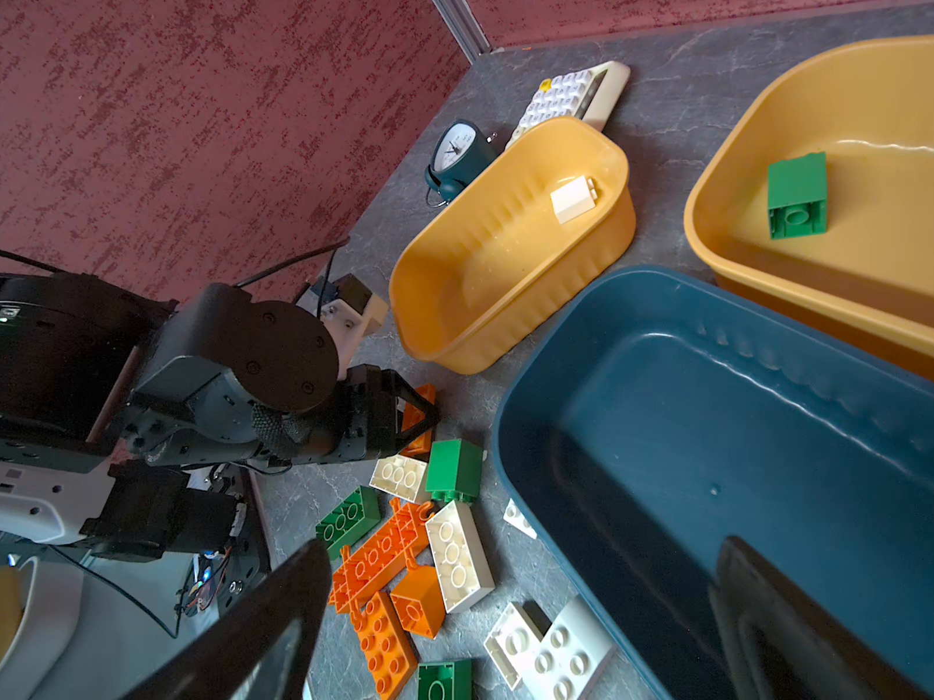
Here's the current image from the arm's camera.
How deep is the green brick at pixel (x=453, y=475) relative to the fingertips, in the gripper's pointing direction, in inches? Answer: Looking down the gripper's axis, the fingertips are behind the green brick at pixel (x=453, y=475) by 6.7 inches.
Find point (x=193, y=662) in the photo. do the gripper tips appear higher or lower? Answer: The gripper tips are higher in the photo.
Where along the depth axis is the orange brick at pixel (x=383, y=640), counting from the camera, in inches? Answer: The z-distance from the camera to the orange brick at pixel (x=383, y=640) is 11.8 inches.
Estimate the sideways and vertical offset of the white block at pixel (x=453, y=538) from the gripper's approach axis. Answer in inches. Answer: To line the gripper up with the white block at pixel (x=453, y=538) in its own frame, it should move 1.9 inches to the left and 6.7 inches down.
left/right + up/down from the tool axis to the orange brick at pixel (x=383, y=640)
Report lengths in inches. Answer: Depth aside, aligning with the orange brick at pixel (x=383, y=640) needs a move of 4.0 inches to the left and 9.3 inches down.
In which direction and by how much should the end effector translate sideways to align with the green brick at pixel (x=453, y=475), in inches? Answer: The lateral move that lines the hand up with the green brick at pixel (x=453, y=475) is 2.0 inches to the left.
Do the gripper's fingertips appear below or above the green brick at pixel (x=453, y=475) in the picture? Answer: In the picture, the gripper's fingertips are below the green brick at pixel (x=453, y=475).
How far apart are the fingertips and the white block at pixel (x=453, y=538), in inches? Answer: The gap between the jaw tips and the white block at pixel (x=453, y=538) is about 8.9 inches.
